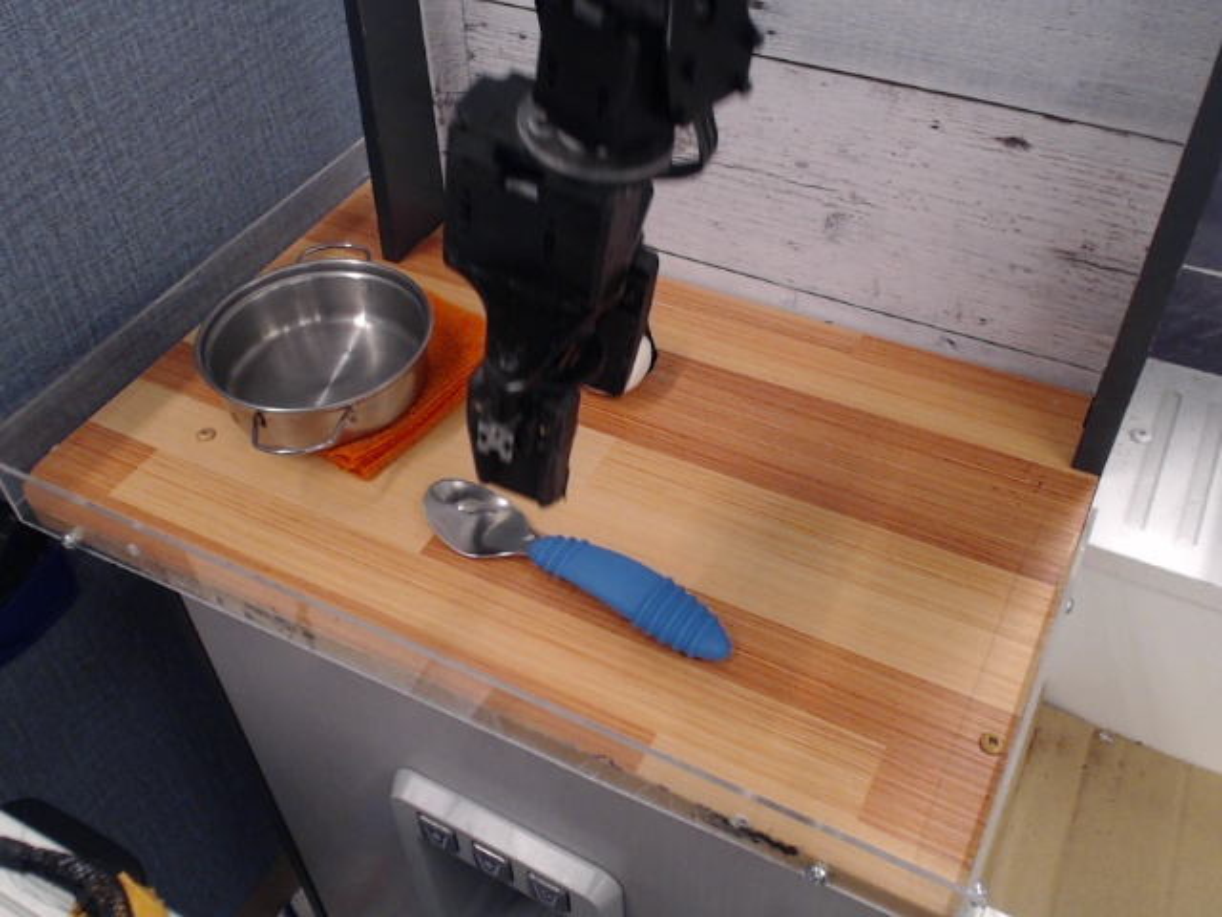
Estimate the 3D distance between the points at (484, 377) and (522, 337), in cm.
1.7
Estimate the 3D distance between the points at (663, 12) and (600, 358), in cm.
14.5
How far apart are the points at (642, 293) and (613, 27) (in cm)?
10.7
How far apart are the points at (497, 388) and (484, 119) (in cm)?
6.8
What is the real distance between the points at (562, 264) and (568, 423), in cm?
4.2
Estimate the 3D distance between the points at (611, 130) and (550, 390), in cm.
7.0
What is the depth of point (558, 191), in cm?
29.0
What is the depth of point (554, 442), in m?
0.31
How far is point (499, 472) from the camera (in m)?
0.34
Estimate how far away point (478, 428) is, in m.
0.32
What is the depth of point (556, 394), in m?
0.31
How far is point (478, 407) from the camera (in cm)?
31.5
